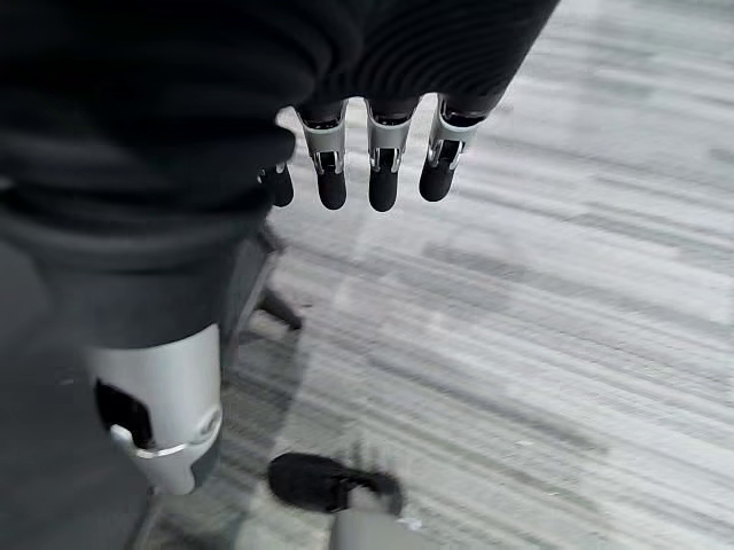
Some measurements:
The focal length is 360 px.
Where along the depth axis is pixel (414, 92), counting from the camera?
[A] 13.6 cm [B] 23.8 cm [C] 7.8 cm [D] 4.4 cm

[C] 7.8 cm

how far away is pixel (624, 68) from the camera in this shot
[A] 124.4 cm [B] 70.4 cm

[B] 70.4 cm

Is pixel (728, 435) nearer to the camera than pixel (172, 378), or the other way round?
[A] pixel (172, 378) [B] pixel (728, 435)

[A] pixel (172, 378)

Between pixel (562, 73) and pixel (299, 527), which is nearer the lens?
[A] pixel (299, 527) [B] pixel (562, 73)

[A] pixel (299, 527)

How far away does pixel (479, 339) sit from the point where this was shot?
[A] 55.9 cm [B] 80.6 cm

[A] 55.9 cm

